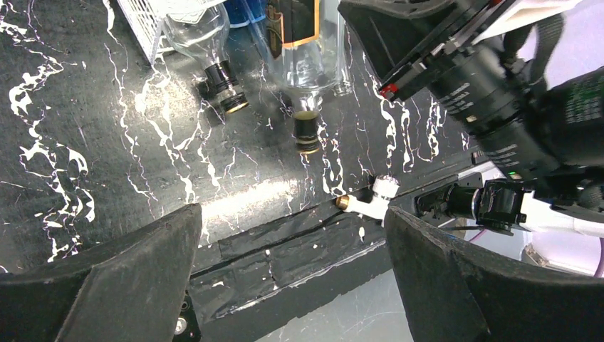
What's the camera depth reading for point (x=86, y=23)? A rough figure will do. -> 32 cm.
How far does the camera sit from point (x=251, y=246)? A rough figure will do. -> 43 cm.
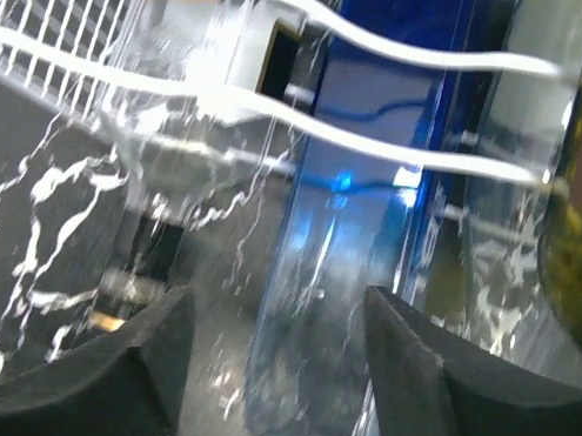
What's the camera depth reading for point (x=80, y=159)? A rough figure will do. -> 29 cm.
How far does the camera sit from point (x=159, y=428)? A rough figure will do. -> 11 cm.
